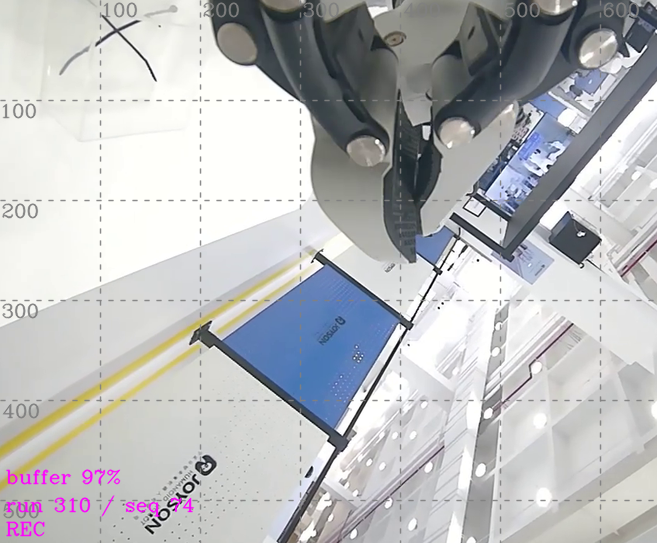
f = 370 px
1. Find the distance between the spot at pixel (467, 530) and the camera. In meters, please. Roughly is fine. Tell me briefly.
About 3.8m from the camera.
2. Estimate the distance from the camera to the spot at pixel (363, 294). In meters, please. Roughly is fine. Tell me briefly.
About 3.3m.
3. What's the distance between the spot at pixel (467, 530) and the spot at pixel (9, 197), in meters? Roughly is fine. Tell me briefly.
~4.8m
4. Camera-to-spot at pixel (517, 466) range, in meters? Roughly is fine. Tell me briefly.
Depth: 3.6m.
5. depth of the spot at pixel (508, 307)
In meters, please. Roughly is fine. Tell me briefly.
4.9m.
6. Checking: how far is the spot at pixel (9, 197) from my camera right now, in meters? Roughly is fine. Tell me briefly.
0.3m from the camera.
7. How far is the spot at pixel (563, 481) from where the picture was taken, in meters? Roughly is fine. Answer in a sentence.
It's roughly 3.0m from the lens.
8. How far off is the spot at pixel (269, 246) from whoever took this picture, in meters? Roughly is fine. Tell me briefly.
About 2.4m from the camera.
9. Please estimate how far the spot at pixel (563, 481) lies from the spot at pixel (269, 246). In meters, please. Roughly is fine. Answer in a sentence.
My estimate is 3.2m.
